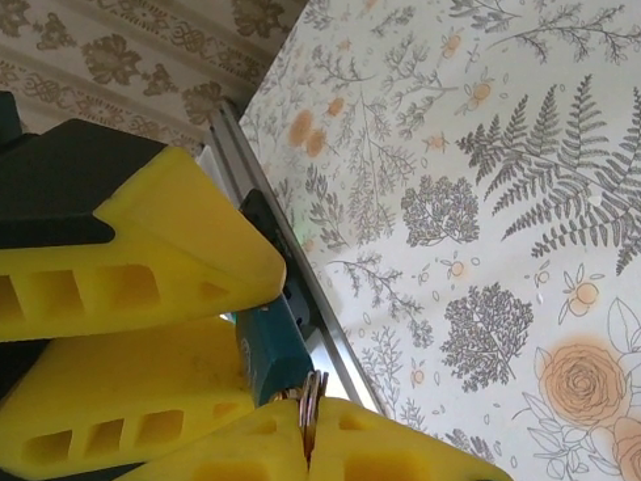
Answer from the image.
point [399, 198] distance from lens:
38.3 cm
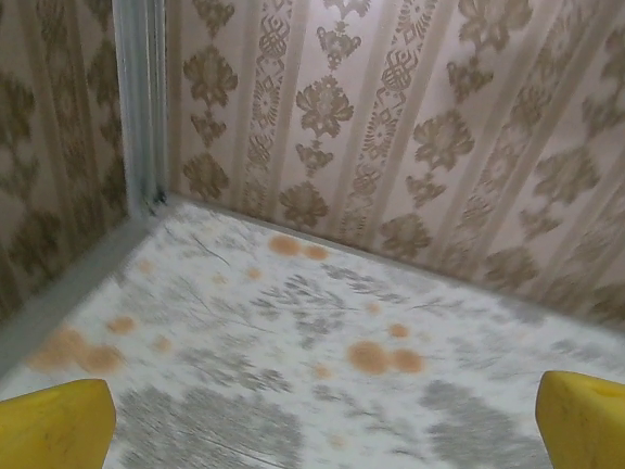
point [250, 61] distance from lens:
48.8 cm
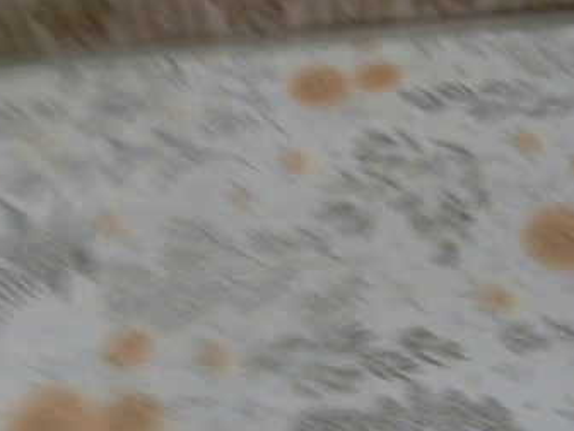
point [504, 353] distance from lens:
33.1 cm
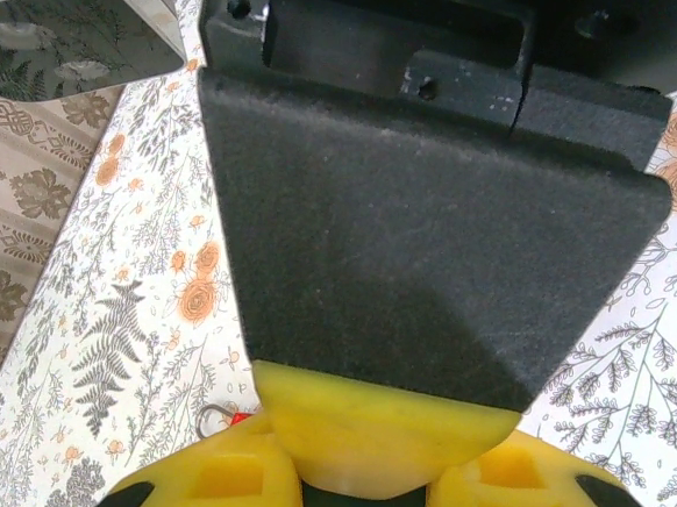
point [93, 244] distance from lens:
54.7 cm
